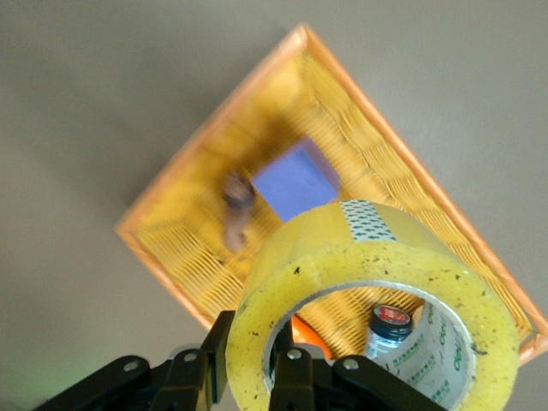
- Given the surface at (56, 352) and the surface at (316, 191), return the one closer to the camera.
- The surface at (316, 191)
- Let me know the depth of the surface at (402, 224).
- 4.9 in
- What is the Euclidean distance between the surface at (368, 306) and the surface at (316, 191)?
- 6.9 in
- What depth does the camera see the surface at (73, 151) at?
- 15.6 in
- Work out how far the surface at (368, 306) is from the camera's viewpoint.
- 15.7 in
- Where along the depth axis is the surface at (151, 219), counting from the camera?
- 14.0 in
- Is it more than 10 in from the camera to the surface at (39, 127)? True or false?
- True
